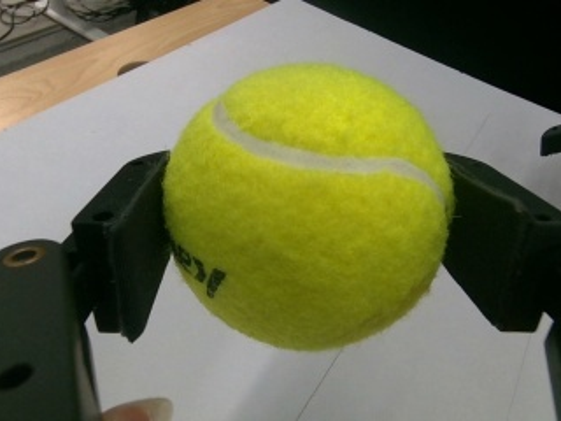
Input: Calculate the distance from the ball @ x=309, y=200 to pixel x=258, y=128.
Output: 1.8 cm
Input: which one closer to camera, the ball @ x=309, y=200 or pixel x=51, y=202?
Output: the ball @ x=309, y=200
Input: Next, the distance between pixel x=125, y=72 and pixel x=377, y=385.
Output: 38.0 cm
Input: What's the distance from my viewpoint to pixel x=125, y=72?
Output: 40.2 cm
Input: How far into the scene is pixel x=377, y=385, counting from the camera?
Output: 21.0 cm
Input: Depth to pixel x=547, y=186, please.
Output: 34.0 cm
